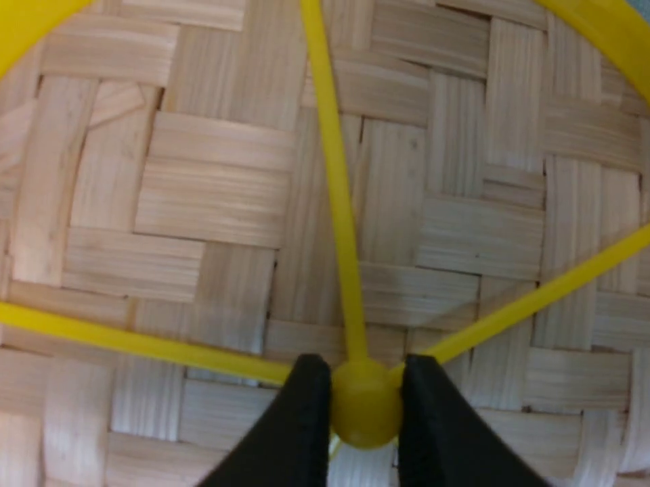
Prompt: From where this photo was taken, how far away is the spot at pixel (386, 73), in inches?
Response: 5.3

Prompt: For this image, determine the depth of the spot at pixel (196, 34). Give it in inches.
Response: 5.2

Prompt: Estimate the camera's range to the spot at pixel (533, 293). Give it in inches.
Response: 5.2

